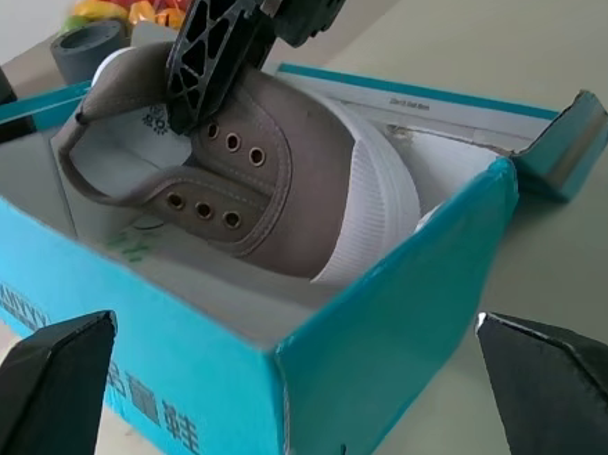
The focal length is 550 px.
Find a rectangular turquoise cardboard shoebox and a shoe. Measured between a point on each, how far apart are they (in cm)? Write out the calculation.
Rectangular turquoise cardboard shoebox: at (266, 379), depth: about 12.5 cm
Shoe: at (290, 184), depth: about 20.9 cm
Difference in the image plane: about 6.4 cm
Depth difference = 20.9 - 12.5 = 8.4 cm
Total distance = sqrt(difference in the image plane^2 + depth difference^2) = sqrt(6.4^2 + 8.4^2) = 10.6 cm
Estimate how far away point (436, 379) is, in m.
0.23
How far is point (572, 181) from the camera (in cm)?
28.0
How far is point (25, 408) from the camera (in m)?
0.07
